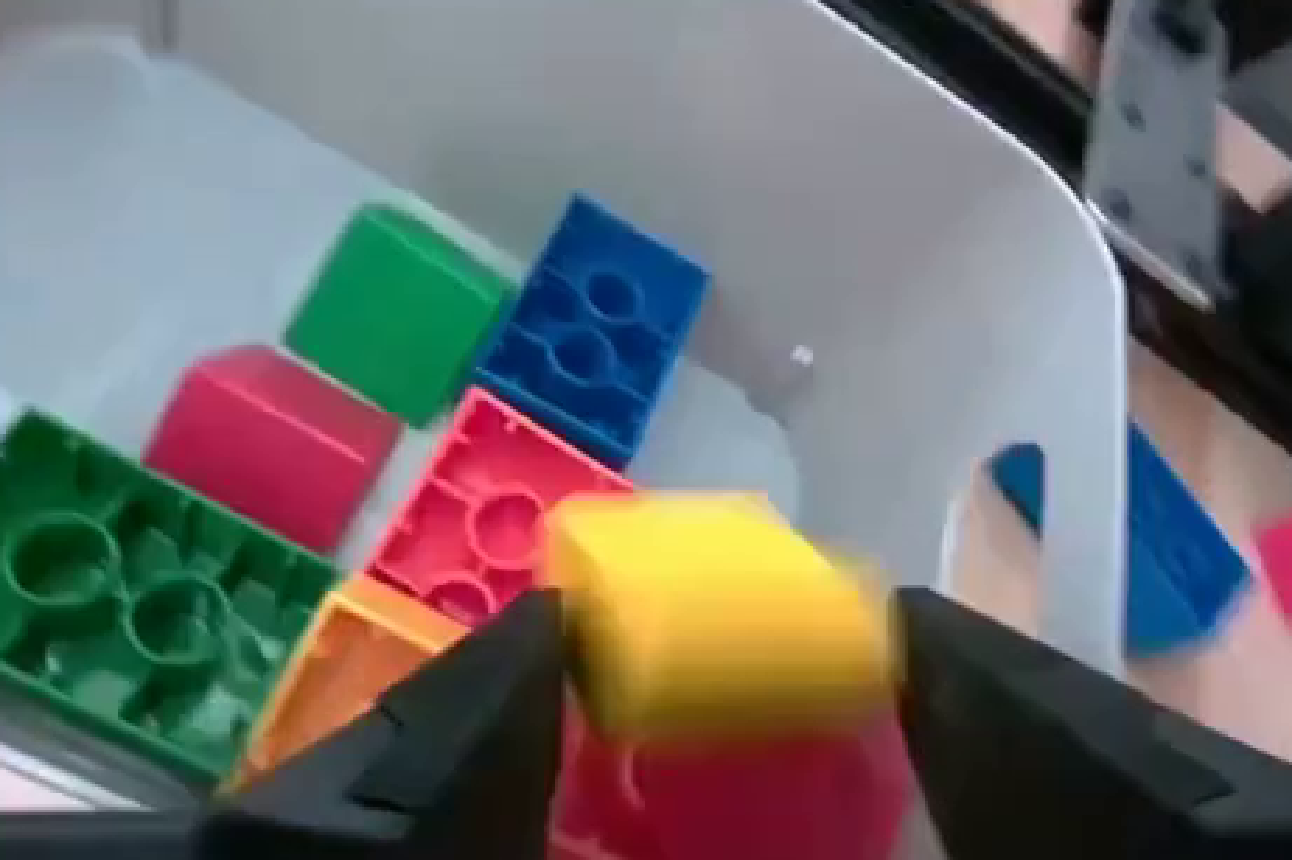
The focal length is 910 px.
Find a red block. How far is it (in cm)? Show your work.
Position in the image: (276, 441)
Edge pixels: (176, 390), (368, 488)
Apparent size = √((368 - 176)² + (488 - 390)²) = 216 px
Real size ≈ 3.2 cm
Distance from the camera = focal length · real size / apparent size = 910 · 3.2 / 216 = 13.5 cm
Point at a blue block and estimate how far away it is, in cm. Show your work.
Position in the image: (581, 354)
Edge pixels: (523, 289), (668, 373)
Apparent size = √((668 - 523)² + (373 - 289)²) = 168 px
Real size ≈ 3.0 cm
Distance from the camera = focal length · real size / apparent size = 910 · 3.0 / 168 = 16.2 cm
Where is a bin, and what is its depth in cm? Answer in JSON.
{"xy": [68, 147], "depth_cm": 15.9}
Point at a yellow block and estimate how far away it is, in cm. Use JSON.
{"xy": [735, 634], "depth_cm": 9.3}
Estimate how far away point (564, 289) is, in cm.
16.4
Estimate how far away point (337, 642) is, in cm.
11.5
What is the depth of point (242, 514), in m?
0.141
